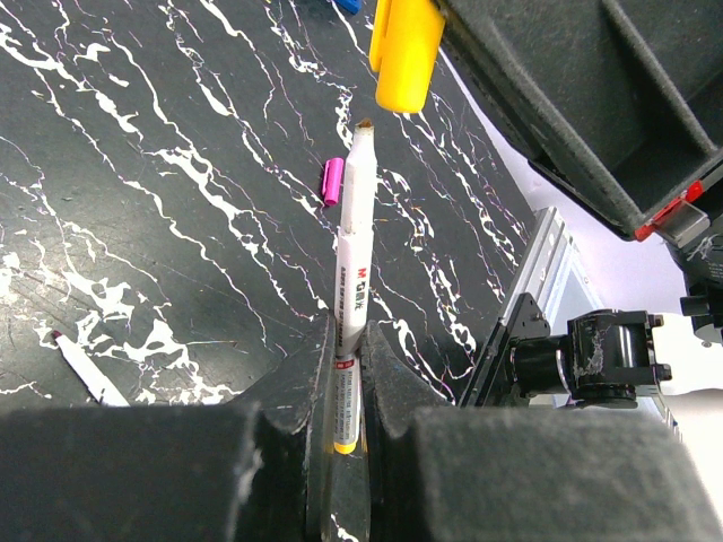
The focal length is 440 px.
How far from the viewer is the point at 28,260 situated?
22.2cm

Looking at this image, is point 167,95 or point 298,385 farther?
point 167,95

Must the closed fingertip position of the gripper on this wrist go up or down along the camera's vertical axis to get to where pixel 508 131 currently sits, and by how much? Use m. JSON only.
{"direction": "up", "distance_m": 0.063}

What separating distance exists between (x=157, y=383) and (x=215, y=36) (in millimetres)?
254

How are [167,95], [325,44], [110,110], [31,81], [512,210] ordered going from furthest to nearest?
[512,210] > [325,44] > [167,95] > [110,110] > [31,81]

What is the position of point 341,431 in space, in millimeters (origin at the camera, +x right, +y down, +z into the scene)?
(-4, 58, 162)

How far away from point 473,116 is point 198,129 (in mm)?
394

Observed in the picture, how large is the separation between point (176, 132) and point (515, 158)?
1.598ft

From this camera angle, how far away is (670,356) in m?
0.371

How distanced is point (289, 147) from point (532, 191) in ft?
1.448

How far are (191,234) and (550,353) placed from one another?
1.208 feet

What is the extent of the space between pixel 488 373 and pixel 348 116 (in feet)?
0.963

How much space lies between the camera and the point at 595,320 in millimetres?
412

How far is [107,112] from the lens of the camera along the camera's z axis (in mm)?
265

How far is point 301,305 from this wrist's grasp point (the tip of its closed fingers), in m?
0.183

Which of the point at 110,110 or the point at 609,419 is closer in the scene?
the point at 609,419

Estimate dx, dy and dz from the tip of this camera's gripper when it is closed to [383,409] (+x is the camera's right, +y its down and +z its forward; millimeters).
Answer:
(7, 4, -73)

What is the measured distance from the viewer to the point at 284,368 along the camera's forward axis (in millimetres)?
100

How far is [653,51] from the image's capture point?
0.097 m

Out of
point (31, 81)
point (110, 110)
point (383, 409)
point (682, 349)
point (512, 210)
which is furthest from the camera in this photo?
point (512, 210)

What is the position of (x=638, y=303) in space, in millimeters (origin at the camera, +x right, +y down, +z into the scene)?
(454, 47, 700)

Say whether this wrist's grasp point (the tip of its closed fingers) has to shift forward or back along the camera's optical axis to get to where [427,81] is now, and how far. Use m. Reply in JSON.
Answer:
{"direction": "back", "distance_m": 0.057}

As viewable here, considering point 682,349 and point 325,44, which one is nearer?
point 682,349

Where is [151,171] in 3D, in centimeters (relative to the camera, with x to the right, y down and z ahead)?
(-12.6, -6.4, 27.6)

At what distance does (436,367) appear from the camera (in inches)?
16.35

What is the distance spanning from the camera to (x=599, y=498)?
0.030 m

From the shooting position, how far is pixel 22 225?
22.4 centimetres
